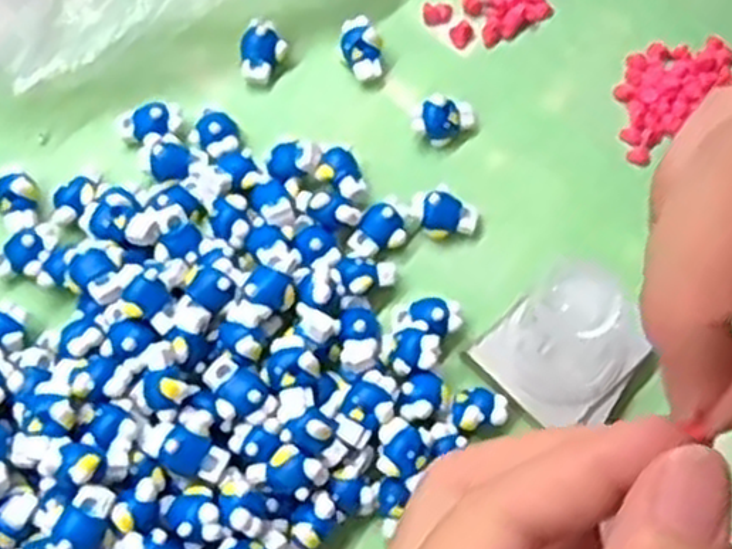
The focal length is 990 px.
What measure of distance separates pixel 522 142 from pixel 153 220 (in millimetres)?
127

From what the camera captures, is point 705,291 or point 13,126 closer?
point 705,291

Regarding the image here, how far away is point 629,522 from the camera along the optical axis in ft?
0.548

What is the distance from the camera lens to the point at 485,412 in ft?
0.960

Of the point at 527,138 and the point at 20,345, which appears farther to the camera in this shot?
the point at 527,138

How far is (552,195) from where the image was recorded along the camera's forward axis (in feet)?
1.098

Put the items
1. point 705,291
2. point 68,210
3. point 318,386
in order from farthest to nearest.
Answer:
point 68,210 > point 318,386 > point 705,291

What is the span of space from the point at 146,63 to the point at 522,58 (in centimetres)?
13.3

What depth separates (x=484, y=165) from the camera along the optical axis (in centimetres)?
33.9

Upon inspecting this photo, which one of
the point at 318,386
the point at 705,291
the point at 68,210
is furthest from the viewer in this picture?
the point at 68,210

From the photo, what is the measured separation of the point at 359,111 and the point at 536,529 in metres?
0.205

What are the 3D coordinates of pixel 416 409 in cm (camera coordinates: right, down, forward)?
(1.5, 4.0, 29.0)

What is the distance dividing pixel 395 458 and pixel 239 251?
0.086m

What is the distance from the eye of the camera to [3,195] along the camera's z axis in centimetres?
32.6

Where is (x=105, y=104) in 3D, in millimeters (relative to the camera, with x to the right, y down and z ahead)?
(-89, -58, 350)

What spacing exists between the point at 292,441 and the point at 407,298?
6.5 centimetres

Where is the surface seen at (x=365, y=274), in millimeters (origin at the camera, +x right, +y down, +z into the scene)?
(0, 0, 312)

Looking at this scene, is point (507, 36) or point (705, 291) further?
point (507, 36)

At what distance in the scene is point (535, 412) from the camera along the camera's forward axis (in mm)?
295

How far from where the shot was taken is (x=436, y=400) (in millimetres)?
292

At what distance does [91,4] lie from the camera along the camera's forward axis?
0.333 metres

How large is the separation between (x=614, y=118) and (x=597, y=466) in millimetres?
199

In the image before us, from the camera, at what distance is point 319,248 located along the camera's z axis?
0.316 m
